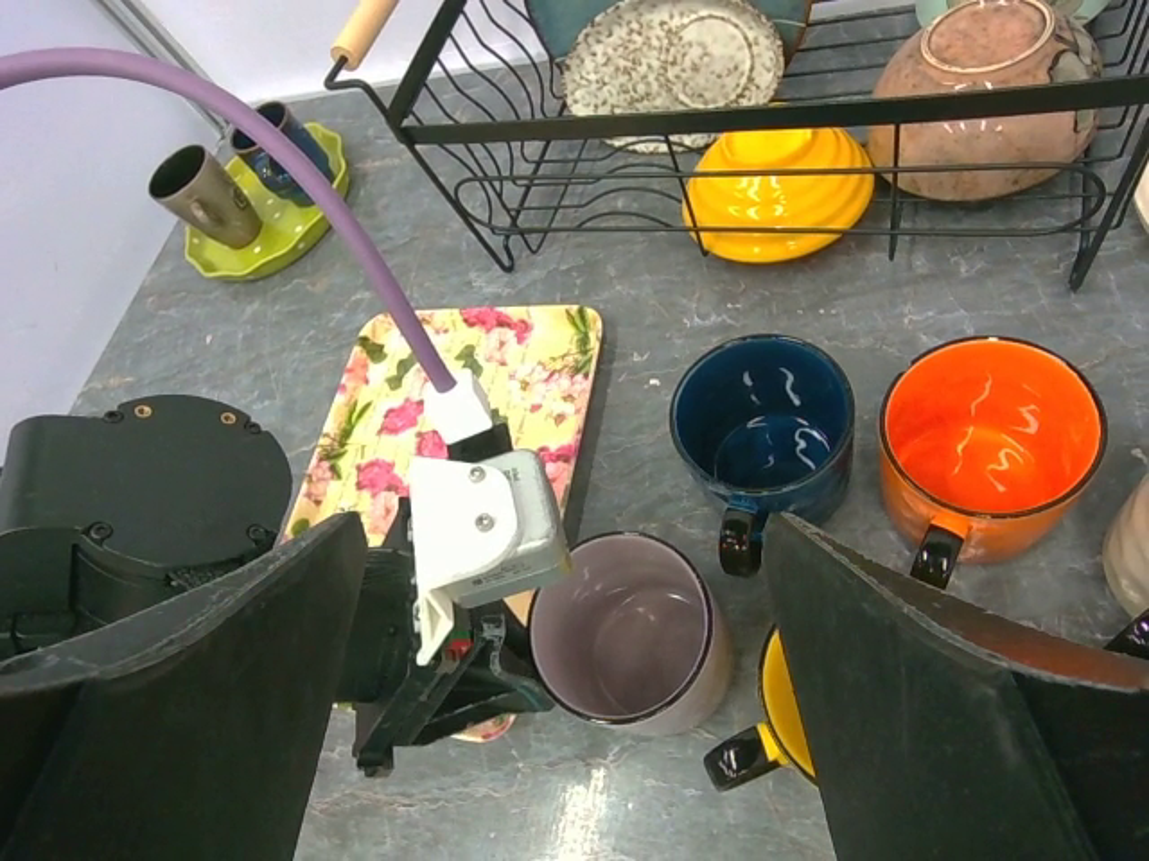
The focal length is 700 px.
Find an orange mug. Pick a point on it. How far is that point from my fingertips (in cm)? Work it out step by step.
Where the fingertips would meet: at (562, 529), depth ≈ 14.9 cm
Orange mug: at (991, 426), depth ≈ 36.0 cm
Forward = object depth - fingertip depth = 36.0 - 14.9 = 21.1 cm
Right of the fingertips ≈ 22.0 cm
Down from the fingertips ≈ -2.4 cm
Distance = √(forward² + right² + down²) = √(21.1² + 22.0² + (-2.4)²) = 30.6 cm
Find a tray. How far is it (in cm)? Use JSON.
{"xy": [293, 228], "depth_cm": 68.1}
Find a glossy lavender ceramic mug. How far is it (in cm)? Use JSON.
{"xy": [632, 653], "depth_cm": 38.4}
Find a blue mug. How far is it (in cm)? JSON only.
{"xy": [763, 408], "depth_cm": 40.6}
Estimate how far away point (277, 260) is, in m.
0.661
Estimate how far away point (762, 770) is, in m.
0.292
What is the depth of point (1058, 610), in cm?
33.6
